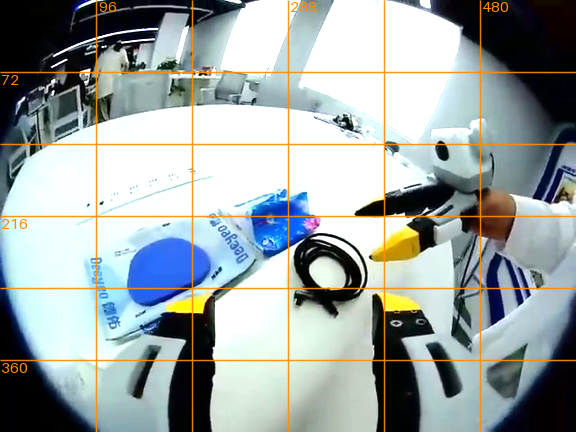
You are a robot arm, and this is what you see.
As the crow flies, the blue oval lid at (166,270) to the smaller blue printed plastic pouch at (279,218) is 18.3 cm.
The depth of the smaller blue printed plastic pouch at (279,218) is 29.8 cm.
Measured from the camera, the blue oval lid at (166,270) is 17.0 cm away.
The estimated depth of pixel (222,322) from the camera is 16.7 cm.
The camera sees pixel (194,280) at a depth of 17.9 cm.
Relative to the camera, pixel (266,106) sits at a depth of 270.4 cm.
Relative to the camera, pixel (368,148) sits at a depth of 101.3 cm.
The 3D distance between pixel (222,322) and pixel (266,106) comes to 317.9 cm.
